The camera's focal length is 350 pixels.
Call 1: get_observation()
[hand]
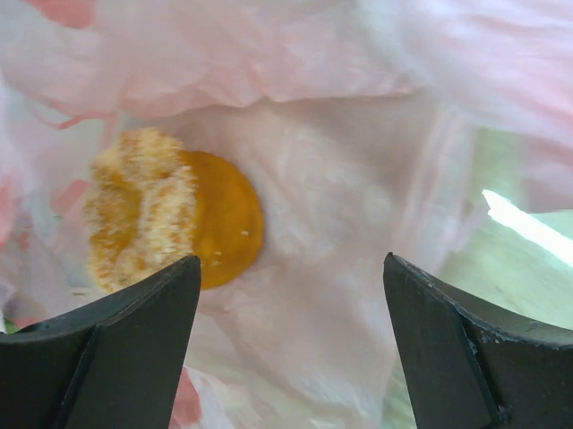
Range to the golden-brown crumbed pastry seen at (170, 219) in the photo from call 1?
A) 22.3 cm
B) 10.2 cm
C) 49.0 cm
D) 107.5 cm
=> A
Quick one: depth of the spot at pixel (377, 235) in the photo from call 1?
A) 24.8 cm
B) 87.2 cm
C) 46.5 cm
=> A
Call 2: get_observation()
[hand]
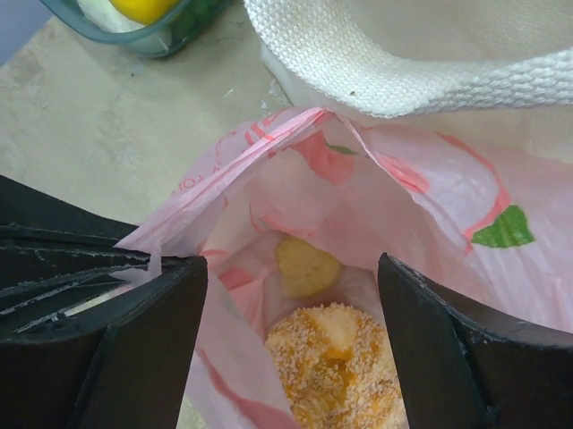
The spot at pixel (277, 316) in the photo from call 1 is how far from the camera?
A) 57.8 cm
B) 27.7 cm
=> B
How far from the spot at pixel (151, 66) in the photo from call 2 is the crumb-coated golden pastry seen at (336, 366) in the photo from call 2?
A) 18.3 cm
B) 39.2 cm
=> B
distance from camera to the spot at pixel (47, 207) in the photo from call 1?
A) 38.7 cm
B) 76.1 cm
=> A
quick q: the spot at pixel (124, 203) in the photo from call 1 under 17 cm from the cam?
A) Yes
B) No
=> B
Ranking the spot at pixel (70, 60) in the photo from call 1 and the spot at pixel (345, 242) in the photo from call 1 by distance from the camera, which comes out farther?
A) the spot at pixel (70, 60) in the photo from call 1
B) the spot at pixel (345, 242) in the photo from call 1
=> A
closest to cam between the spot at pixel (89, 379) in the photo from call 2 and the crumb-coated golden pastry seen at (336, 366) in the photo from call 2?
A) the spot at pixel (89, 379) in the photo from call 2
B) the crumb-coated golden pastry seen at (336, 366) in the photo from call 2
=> A
